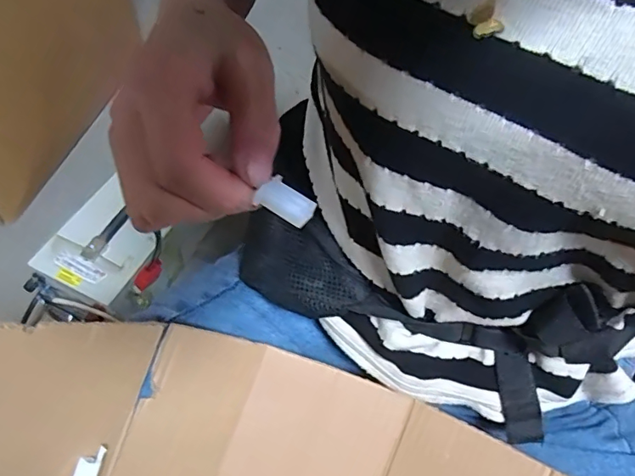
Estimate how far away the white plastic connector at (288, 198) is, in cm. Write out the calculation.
Endpoints: (259, 187), (313, 216)
Physical span ≈ 2.2 cm
Span in pixels = √((313 − 259)² + (216 − 187)²) = 61 px
Focal length ≈ 500 px
Depth = focal length × physical span / span in pixels = 500 × 2.2 / 61 = 18.0 cm
